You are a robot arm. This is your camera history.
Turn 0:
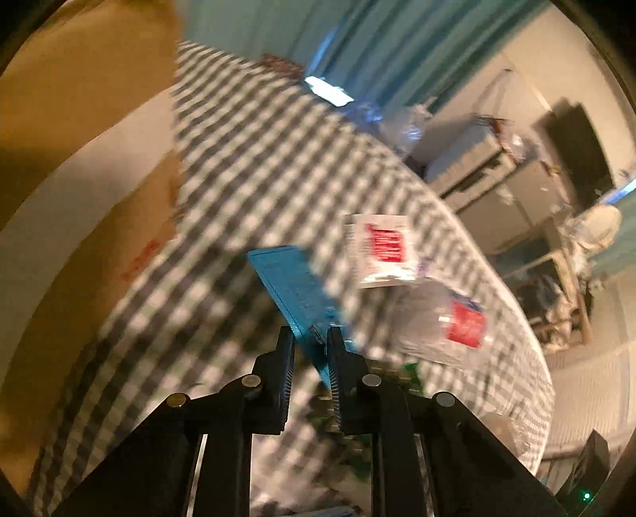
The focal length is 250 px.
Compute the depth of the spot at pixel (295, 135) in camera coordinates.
225 millimetres.
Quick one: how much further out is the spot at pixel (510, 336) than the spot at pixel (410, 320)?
77 millimetres.
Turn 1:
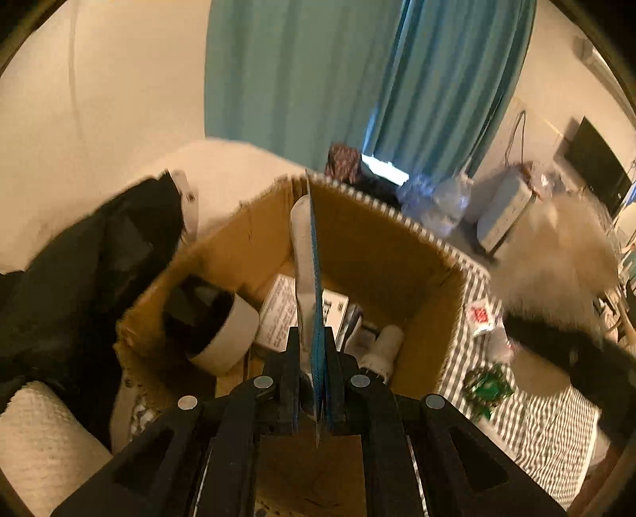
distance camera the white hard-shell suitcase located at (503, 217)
1185 millimetres.
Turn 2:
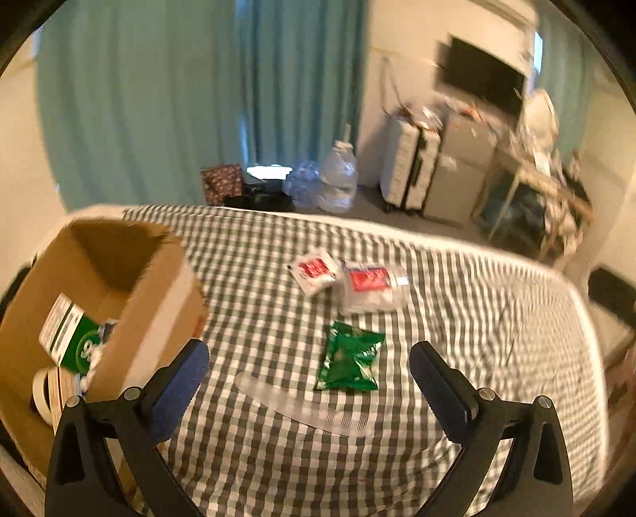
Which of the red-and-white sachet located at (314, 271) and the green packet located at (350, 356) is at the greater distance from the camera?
The red-and-white sachet.
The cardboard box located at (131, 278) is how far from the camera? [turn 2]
273 millimetres.
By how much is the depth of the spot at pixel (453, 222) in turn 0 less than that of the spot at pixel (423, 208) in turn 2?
1290 millimetres.
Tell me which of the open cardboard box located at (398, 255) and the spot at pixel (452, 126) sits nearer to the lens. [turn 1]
The open cardboard box located at (398, 255).
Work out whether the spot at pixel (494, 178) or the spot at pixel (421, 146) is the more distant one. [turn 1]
The spot at pixel (421, 146).
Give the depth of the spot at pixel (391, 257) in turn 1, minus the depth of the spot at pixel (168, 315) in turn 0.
130 millimetres.
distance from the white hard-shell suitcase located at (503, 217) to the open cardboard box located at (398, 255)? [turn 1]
1523 millimetres.
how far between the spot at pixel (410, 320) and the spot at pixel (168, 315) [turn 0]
183 millimetres.
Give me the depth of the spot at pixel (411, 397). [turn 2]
239 millimetres.
